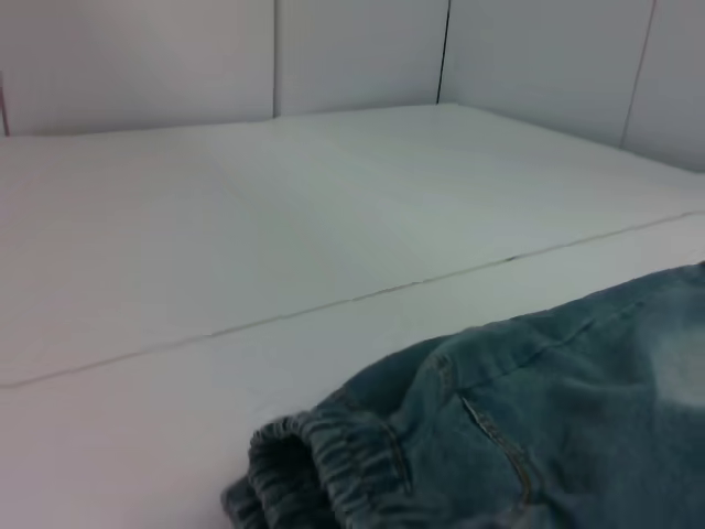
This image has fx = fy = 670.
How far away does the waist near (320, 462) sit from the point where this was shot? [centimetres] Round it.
31 cm
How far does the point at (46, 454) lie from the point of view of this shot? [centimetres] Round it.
35 cm
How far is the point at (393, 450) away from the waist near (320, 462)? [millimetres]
48 mm
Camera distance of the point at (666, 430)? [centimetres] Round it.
39 cm
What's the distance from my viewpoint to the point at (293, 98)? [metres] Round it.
1.13 m
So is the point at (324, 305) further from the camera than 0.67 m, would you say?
No
